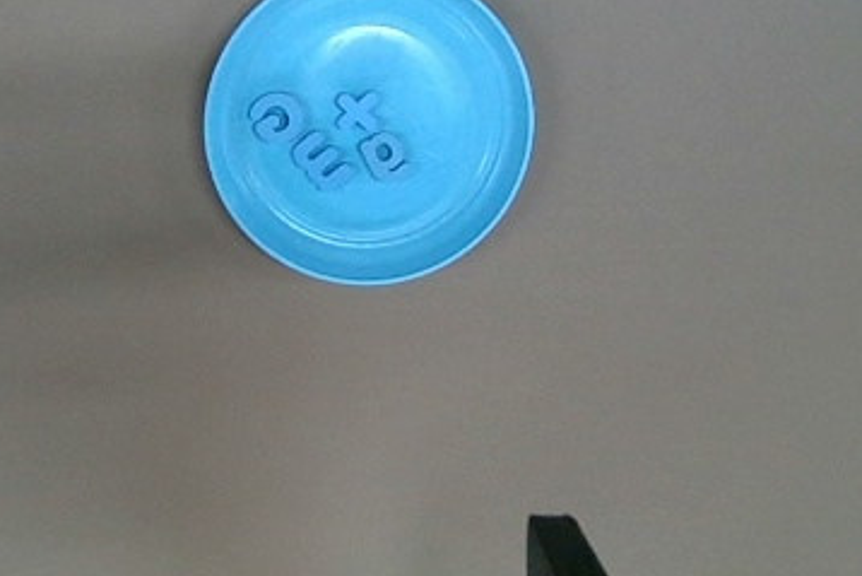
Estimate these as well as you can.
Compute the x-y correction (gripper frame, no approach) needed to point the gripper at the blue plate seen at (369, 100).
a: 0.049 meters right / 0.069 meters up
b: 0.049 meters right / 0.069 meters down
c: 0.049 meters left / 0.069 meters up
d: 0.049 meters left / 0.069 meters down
a
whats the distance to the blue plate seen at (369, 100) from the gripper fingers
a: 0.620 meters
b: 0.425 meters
b
